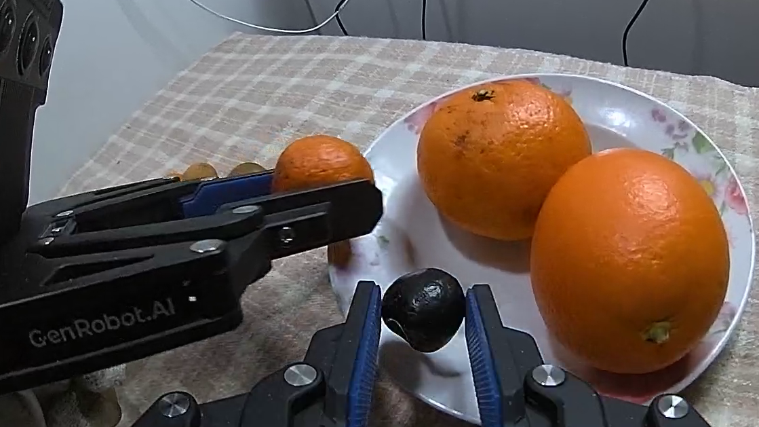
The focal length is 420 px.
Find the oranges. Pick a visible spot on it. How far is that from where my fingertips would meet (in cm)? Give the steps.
Where the fingertips would meet: at (421, 306), depth ≈ 12.9 cm
Oranges: at (503, 156), depth ≈ 14.6 cm
Forward = object depth - fingertip depth = 14.6 - 12.9 = 1.7 cm
Right of the fingertips ≈ 2.9 cm
Down from the fingertips ≈ -4.9 cm
Distance = √(forward² + right² + down²) = √(1.7² + 2.9² + (-4.9)²) = 5.9 cm
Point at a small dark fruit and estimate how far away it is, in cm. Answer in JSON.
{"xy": [423, 310], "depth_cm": 11.4}
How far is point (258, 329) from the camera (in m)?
0.178
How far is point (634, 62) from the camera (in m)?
0.405
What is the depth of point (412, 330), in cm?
11.5
